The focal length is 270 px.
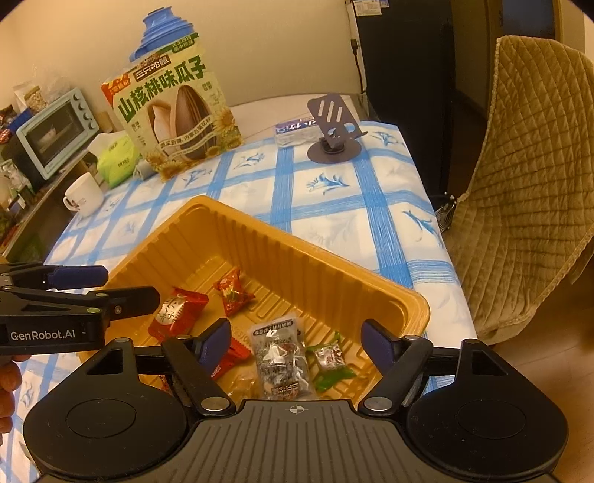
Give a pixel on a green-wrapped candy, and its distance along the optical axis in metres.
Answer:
(330,360), 0.200 metres

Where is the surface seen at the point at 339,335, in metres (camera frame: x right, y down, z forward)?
(0.037, 0.066, 0.226)

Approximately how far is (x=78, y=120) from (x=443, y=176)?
164.8cm

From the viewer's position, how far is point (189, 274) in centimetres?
30.9

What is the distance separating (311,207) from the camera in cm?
34.1

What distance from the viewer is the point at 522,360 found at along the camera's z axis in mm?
727

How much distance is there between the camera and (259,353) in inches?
8.26

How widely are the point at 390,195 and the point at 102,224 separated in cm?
53.8

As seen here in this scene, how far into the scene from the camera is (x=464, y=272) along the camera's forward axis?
57.8 centimetres

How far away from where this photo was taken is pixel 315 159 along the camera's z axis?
1.357 feet

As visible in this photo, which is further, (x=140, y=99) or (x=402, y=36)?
(x=402, y=36)

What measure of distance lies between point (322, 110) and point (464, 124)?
2255mm

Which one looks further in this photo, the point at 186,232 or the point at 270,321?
the point at 186,232

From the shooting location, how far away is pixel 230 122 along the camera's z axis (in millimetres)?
478

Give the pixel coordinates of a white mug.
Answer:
(83, 195)

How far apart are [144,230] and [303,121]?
13.02 inches

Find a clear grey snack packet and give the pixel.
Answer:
(280, 357)

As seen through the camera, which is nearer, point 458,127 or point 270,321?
point 270,321

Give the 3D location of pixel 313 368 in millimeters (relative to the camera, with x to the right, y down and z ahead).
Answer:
(14, 87, 207)

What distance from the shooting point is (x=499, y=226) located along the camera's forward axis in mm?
595

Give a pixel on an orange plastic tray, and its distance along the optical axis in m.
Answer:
(297, 255), 0.216 m
